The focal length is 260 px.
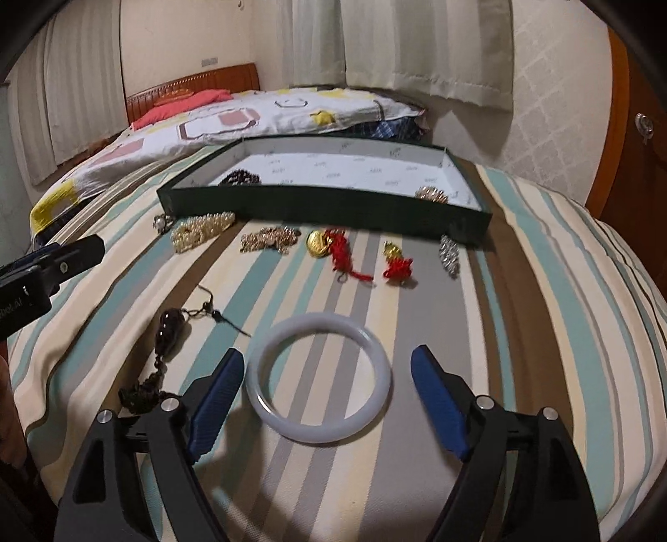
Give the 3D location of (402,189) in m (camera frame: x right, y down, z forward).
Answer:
(0.087, -0.109, 0.266)

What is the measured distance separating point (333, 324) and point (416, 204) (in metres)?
0.113

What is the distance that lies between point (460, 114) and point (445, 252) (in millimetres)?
896

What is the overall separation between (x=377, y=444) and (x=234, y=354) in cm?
7.4

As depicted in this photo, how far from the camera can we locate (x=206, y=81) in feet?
5.623

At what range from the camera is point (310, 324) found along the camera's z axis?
0.140 metres

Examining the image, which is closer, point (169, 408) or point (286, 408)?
point (169, 408)

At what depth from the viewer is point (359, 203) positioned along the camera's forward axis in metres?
0.191

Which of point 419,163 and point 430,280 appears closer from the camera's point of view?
point 430,280

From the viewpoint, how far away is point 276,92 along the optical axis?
4.205 feet

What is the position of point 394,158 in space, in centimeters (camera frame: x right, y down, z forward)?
(10.2, -19.0, 33.8)

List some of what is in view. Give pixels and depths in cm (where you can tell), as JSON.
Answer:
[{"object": "striped bedcover", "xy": [542, 292], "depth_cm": 15.0}, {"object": "pearl brooch", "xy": [163, 223], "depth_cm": 21.9}, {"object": "gold chain", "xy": [271, 240]}, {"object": "white bangle", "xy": [319, 377]}, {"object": "dark beaded pendant", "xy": [169, 329], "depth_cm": 12.8}, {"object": "green box", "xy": [325, 204], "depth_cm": 19.9}]

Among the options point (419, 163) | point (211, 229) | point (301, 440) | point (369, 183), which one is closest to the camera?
point (301, 440)

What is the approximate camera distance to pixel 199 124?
61.9 cm

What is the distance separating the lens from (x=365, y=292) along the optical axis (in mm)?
159

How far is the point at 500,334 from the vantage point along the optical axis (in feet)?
0.426

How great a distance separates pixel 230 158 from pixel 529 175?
874 millimetres

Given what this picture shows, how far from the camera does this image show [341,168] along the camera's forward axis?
12.29 inches
